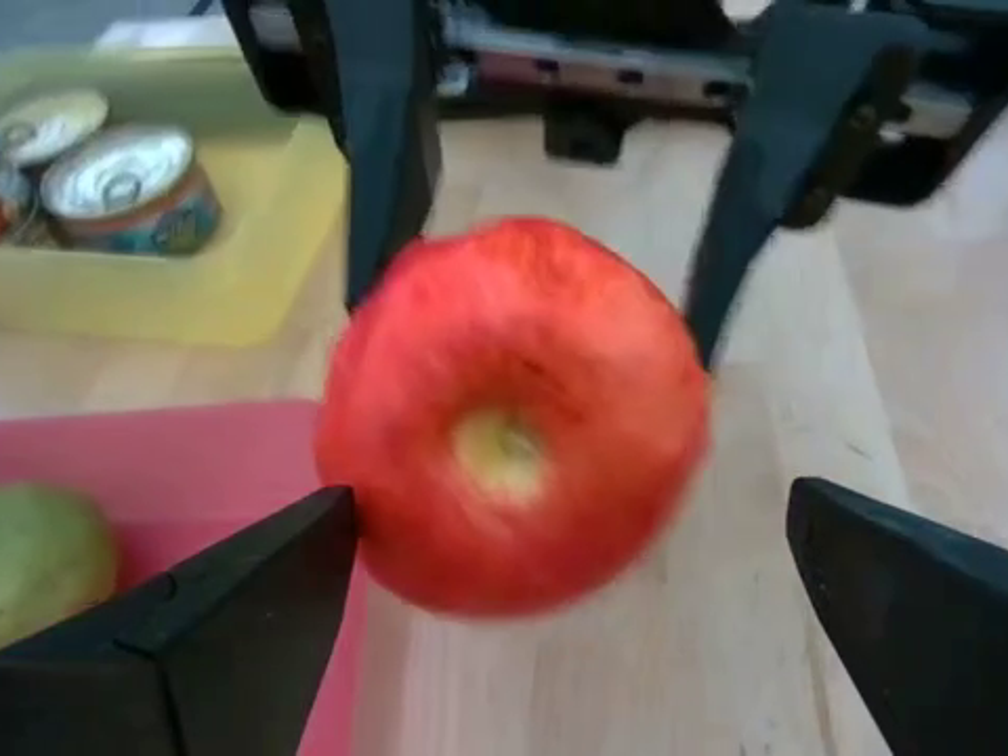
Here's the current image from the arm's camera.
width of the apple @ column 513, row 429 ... 2.4 in
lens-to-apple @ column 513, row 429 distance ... 4.2 in
